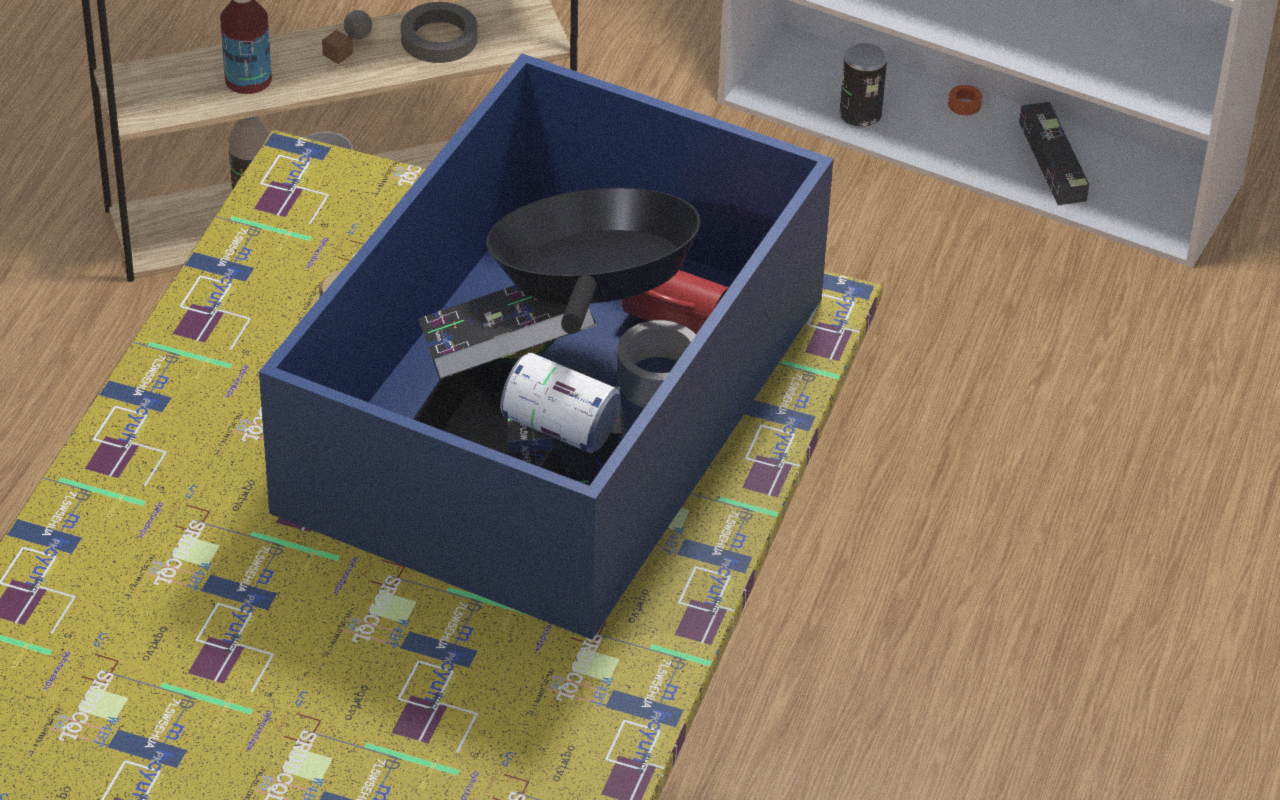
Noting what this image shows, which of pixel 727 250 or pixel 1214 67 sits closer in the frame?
pixel 727 250

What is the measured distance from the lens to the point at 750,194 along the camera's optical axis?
4064mm

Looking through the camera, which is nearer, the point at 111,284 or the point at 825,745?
the point at 825,745

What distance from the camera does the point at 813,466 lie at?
4.953m

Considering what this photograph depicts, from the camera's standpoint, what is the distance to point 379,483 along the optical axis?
375.0cm

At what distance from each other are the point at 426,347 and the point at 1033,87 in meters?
1.707

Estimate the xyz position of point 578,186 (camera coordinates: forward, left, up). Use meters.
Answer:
(4.187, 0.073, 0.255)

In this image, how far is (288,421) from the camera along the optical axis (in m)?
3.752

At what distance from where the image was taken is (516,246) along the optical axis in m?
3.960

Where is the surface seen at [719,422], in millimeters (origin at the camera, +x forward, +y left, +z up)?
(3922, -89, -25)

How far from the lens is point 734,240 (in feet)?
13.534

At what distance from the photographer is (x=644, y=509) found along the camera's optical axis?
377.1 cm

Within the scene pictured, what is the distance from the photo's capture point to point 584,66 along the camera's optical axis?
5564 millimetres

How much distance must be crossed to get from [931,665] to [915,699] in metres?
0.065

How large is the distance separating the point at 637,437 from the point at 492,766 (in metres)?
0.373

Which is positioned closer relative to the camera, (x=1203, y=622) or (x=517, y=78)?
(x=517, y=78)

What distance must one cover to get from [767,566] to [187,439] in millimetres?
1117
